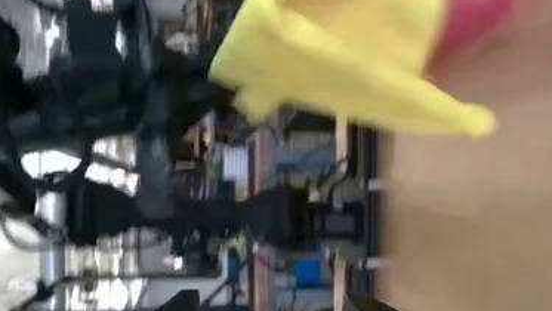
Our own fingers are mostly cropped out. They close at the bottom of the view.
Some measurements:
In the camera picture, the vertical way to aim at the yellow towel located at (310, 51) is up.
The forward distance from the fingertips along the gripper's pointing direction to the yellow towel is 20.6 cm.
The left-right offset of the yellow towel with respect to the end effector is 3.6 cm to the right.
